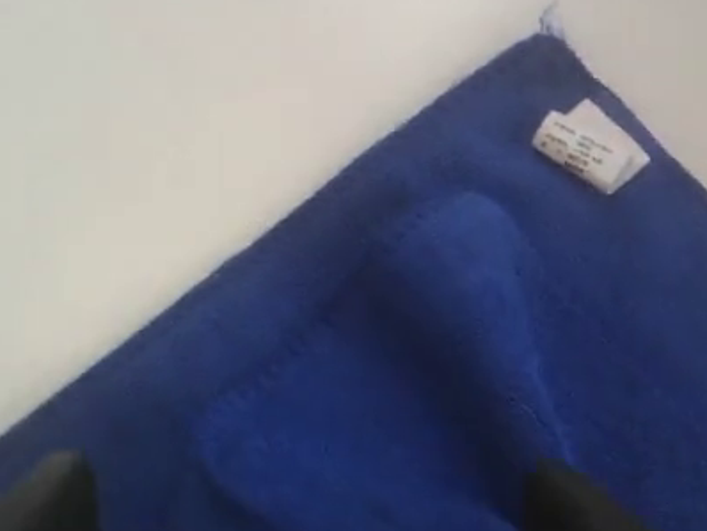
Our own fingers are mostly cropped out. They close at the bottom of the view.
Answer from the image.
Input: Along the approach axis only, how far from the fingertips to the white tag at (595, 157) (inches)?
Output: 5.6 inches.
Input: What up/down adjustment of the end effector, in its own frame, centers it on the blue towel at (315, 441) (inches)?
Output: Down by 1.8 inches.
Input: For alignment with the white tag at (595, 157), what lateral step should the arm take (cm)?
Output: Right by 8.4 centimeters.
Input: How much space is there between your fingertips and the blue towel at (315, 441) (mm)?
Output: 111 millimeters.
